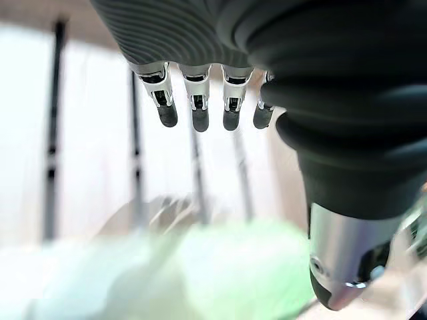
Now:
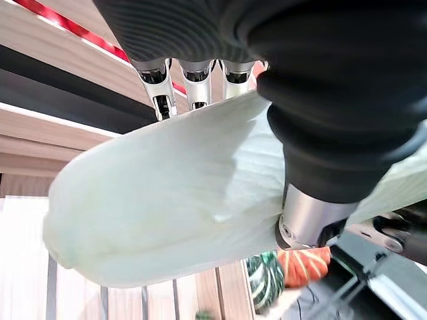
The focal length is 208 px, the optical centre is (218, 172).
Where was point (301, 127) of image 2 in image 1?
on the gripper
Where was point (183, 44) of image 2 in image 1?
on the gripper
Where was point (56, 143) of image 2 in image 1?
out of view
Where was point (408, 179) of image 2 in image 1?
out of view
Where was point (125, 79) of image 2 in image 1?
out of view
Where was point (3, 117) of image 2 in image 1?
out of view
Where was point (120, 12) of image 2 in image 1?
on the gripper
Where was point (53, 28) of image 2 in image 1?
out of view
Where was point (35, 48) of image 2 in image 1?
out of view
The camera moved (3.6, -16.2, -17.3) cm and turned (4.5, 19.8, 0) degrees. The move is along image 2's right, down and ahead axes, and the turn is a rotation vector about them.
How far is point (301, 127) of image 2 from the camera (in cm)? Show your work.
Match in image 1: it moves with the camera, so can't triangulate
Depth ≈ 6.3 cm
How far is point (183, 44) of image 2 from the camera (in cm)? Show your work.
Match in image 1: it moves with the camera, so can't triangulate
Depth ≈ 7.2 cm
